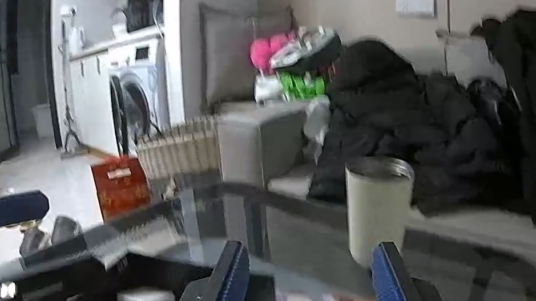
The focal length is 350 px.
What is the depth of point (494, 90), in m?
0.80
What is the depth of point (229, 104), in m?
1.59
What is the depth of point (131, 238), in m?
0.54
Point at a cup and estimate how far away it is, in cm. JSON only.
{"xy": [378, 206], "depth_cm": 41.2}
